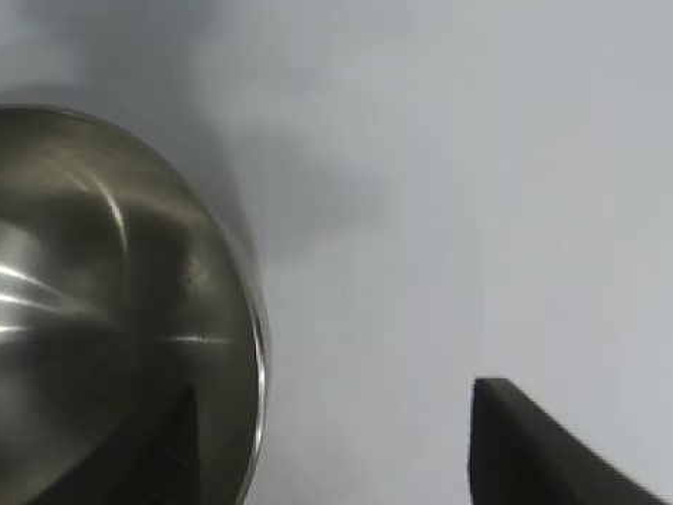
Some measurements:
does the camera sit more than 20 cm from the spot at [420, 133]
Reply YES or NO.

YES

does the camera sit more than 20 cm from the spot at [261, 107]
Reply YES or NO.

YES

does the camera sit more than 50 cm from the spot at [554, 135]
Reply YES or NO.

NO

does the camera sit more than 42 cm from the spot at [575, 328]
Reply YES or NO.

NO

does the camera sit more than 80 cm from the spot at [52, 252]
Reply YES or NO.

NO

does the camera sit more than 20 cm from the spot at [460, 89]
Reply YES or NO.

YES

